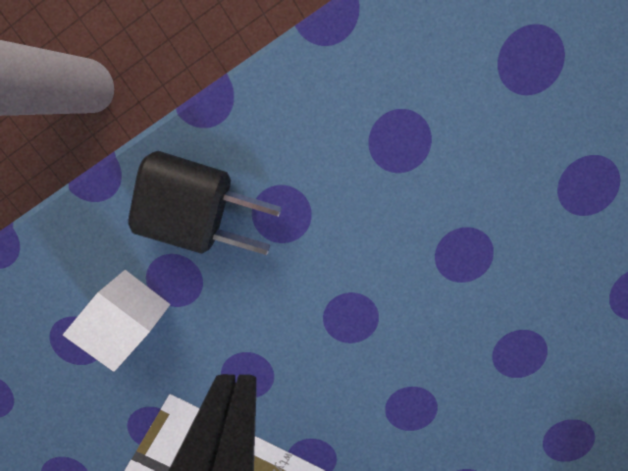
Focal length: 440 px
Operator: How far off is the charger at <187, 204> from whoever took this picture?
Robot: Estimated at 12.4 cm.
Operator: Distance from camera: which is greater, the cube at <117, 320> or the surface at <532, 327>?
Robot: The surface at <532, 327>, it's more distant.
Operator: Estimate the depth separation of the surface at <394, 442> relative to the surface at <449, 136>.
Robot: Just about 3.2 cm.
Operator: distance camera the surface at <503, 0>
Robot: Looks like 12.3 cm.
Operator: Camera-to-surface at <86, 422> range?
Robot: Roughly 16.5 cm from the viewpoint.
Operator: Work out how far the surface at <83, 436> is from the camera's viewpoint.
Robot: I'd say 16.7 cm.
